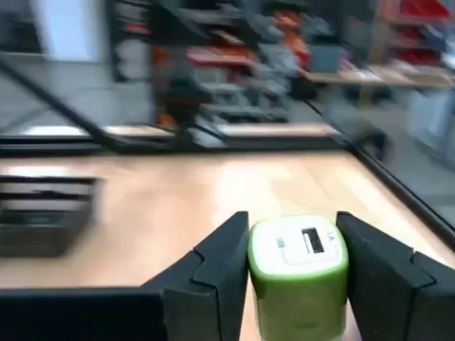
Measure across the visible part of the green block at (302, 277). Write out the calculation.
True size ~ 2.7 cm
Endpoints: (250, 277), (347, 277)
Size in the image = 347 - 250 = 97 px
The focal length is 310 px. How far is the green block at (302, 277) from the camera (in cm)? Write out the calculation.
Depth = focal length * true size / size in the image = 310 * 2.7 / 97 = 8.6 cm
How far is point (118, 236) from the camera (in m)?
0.390
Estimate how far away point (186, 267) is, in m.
0.065
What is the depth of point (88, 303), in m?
0.034
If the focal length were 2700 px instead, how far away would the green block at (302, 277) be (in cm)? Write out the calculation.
Depth = focal length * true size / size in the image = 2700 * 2.7 / 97 = 75.2 cm
